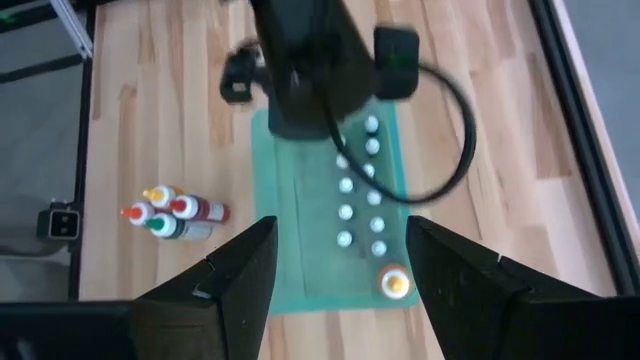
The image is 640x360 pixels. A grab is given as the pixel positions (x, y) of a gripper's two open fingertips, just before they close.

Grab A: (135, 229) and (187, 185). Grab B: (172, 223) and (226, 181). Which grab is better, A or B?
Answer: A

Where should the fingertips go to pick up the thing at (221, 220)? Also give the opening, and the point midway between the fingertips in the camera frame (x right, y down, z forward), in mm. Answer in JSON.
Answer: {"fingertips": [[139, 232], [195, 190]], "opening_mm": 90, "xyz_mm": [-188, 42, 403]}

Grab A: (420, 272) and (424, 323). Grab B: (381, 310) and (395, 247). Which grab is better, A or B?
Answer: B

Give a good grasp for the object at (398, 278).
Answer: [[373, 284], [417, 276]]

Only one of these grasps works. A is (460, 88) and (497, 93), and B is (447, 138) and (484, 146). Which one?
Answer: B

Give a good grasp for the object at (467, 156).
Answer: [[443, 160], [491, 141]]

